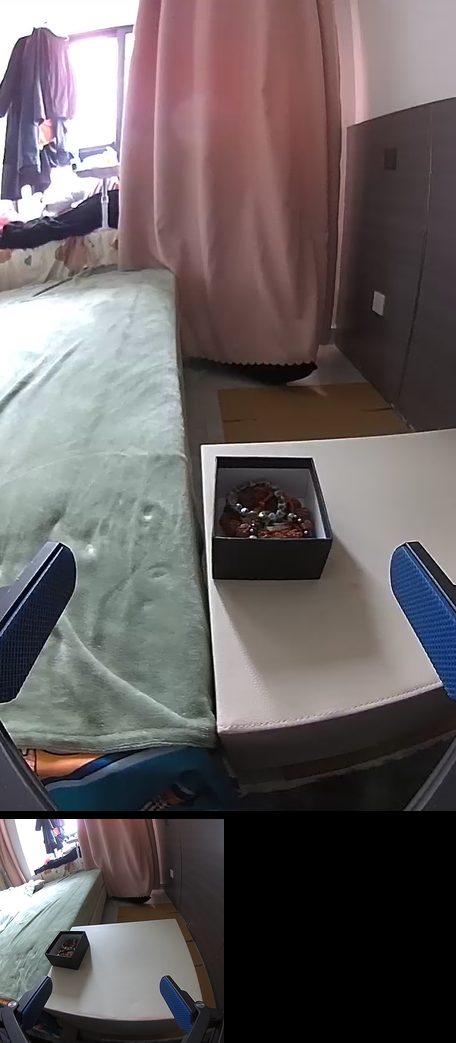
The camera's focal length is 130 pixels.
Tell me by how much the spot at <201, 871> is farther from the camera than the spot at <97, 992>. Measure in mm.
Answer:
Approximately 336 mm.
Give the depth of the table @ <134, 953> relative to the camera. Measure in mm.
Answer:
Approximately 373 mm.
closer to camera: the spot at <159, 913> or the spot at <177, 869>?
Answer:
The spot at <177, 869>.
